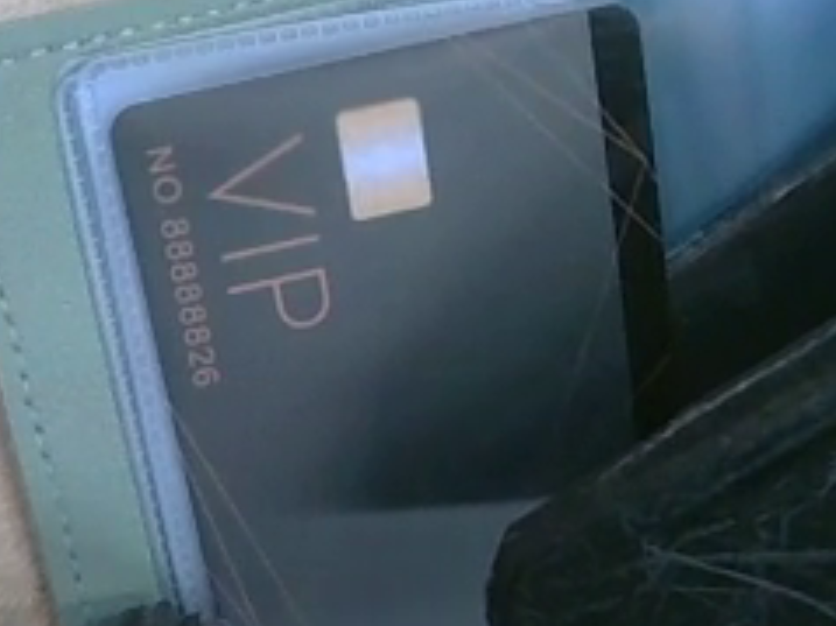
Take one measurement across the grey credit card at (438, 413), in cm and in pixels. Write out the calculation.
Physical size ≈ 5.3 cm
Endpoints: (187, 466), (659, 367)
Apparent size = √((659 - 187)² + (466 - 367)²) = 482 px
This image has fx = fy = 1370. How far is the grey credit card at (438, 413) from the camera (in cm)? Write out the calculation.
Depth = focal length × physical size / apparent size = 1370 × 5.3 / 482 = 15.1 cm
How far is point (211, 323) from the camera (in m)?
0.142
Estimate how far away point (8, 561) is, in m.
0.146
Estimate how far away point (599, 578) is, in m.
0.120
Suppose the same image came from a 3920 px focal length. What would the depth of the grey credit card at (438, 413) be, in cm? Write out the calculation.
Depth = focal length × physical size / apparent size = 3920 × 5.3 / 482 = 43.1 cm
